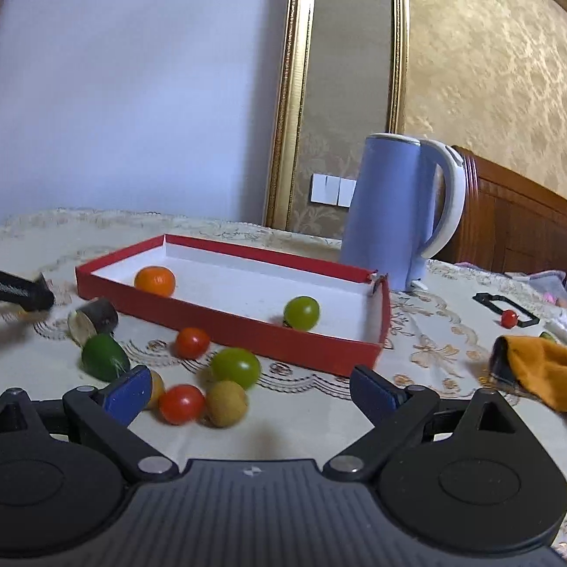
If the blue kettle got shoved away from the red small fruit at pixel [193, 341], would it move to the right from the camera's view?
Yes

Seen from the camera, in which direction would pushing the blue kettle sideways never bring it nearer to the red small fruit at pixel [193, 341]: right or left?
Right

